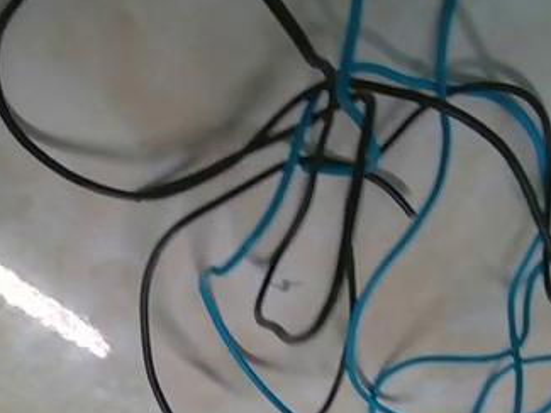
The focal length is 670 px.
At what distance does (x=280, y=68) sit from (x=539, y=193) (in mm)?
82

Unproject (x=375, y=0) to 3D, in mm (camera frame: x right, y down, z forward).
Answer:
(18, -39, 135)

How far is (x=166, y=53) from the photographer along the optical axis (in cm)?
12.2

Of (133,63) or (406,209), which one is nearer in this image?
(133,63)

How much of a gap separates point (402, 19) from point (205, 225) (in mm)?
57

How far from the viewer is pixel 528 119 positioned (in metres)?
0.164

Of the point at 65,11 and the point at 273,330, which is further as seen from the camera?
the point at 273,330

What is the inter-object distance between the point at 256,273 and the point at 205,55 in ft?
0.174

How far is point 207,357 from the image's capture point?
16.1cm

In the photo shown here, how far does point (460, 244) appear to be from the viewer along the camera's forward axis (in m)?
0.176

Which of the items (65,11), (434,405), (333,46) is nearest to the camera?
(65,11)

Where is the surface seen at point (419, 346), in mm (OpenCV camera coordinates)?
(39, 38, 189)

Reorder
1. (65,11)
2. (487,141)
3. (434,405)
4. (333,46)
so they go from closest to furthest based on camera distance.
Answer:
(65,11) < (333,46) < (487,141) < (434,405)

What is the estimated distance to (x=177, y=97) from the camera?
12.7 centimetres

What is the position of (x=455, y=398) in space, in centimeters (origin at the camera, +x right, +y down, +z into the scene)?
(5.3, 5.8, 20.7)

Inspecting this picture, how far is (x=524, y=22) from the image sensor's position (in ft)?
0.496

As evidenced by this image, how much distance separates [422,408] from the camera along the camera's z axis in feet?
0.668

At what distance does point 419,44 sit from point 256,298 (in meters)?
0.065

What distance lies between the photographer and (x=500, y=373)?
21.0cm

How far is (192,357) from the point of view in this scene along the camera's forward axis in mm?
159

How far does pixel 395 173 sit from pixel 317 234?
0.022m

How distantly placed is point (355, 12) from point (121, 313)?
79 mm

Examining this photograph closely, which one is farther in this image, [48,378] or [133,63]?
[48,378]
